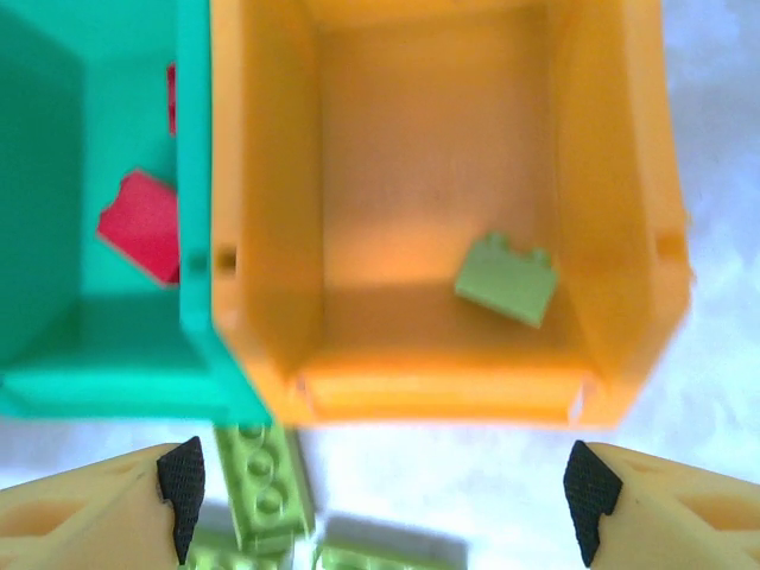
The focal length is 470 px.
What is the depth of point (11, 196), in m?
0.187
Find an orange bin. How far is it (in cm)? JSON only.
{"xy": [388, 131], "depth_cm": 20.1}
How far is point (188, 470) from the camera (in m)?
0.090
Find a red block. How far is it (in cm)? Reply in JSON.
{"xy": [138, 225], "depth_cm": 18.2}
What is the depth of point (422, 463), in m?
0.197
